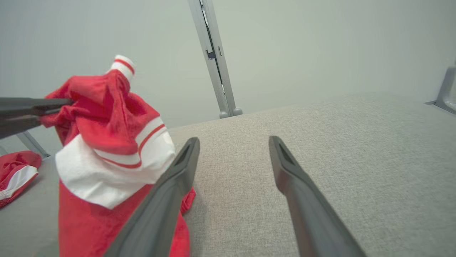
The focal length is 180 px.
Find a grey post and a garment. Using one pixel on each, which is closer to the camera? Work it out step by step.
Grey post: pixel (213, 60), depth: about 68.3 cm
Garment: pixel (106, 142), depth: about 13.2 cm
Depths: 13.2 < 68.3
Closer to the camera: garment
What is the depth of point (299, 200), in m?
0.068
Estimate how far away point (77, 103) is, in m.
0.155
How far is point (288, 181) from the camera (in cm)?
7.8
